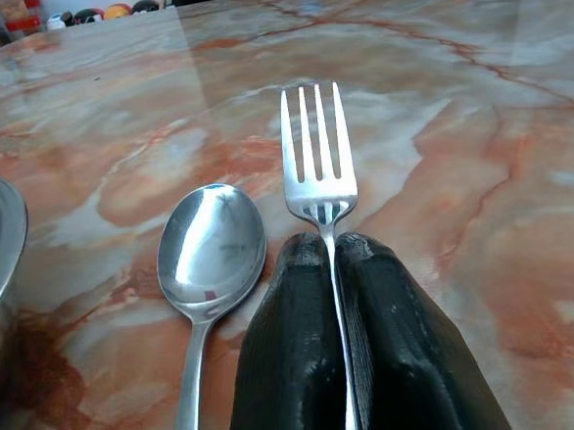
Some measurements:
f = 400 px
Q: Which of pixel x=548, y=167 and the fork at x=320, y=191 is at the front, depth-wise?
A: The fork at x=320, y=191 is closer to the camera.
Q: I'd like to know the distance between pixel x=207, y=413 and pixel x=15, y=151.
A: 27.3 centimetres or so.
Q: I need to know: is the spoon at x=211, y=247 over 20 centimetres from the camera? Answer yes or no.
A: No
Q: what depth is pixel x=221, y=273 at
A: I'd estimate 13.1 centimetres.
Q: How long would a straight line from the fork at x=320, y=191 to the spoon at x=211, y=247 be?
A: ~4.2 centimetres
